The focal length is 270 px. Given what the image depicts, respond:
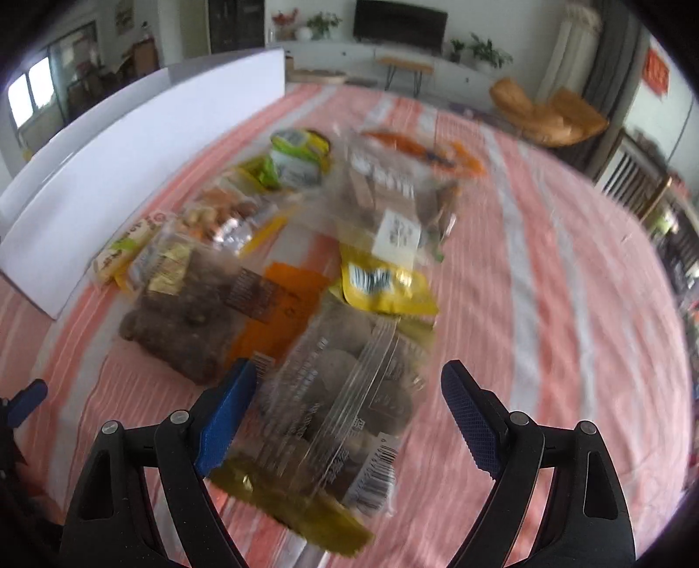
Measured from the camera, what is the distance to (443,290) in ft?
0.597

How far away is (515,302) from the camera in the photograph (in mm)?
180

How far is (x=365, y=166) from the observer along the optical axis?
17.6 centimetres

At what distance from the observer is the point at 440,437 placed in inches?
5.05

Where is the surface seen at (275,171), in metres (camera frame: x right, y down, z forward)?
(-0.059, -0.100, 0.207)

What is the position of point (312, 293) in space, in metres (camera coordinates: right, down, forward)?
(-0.021, 0.003, 0.171)

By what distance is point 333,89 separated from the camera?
413mm

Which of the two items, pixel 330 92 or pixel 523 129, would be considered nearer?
pixel 330 92

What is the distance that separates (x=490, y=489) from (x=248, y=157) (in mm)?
363

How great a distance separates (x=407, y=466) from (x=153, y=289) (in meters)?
0.174

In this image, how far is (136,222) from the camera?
20.1 centimetres

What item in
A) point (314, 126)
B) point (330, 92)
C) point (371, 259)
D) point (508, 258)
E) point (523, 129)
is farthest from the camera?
point (523, 129)

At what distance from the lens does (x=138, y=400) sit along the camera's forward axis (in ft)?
0.399

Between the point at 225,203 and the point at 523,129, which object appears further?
the point at 523,129

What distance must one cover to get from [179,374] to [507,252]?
0.270 metres

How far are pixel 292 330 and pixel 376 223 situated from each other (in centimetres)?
8.0

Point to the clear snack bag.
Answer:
[331,406]

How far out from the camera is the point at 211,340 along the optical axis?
0.130m
